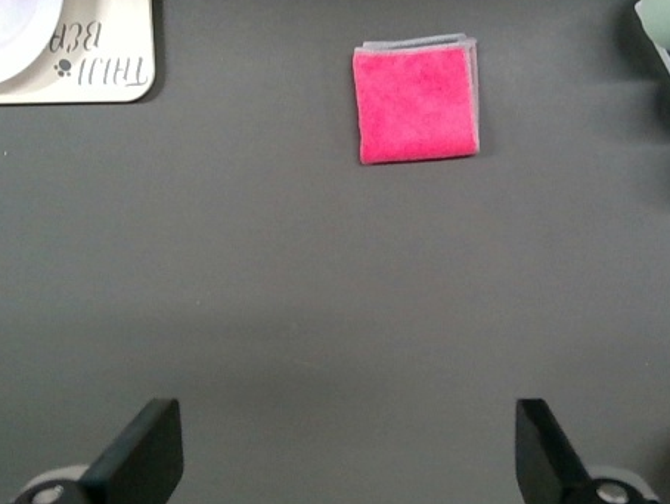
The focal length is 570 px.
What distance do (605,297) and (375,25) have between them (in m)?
0.37

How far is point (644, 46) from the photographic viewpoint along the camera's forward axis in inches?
20.86

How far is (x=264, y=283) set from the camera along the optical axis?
642 millimetres

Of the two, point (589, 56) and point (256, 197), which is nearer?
point (589, 56)

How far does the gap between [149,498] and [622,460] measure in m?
0.61

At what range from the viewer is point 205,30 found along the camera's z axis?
60.0 centimetres

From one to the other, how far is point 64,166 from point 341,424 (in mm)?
427

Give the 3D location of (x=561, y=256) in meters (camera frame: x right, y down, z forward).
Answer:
(0.237, 0.005, 0.582)

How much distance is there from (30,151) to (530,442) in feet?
2.21

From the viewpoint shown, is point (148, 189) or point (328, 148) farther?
point (148, 189)

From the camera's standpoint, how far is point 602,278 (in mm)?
579

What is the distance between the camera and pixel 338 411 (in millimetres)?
656

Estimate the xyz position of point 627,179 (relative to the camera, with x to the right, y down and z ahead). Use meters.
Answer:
(0.298, -0.073, 0.556)

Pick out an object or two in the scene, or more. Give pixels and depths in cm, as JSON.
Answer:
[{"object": "plate", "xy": [22, 22], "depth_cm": 63.2}]

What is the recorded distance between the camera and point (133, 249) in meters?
0.66

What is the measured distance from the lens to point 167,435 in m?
0.15

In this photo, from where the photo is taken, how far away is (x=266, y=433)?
2.218 feet

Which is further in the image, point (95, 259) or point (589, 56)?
point (95, 259)
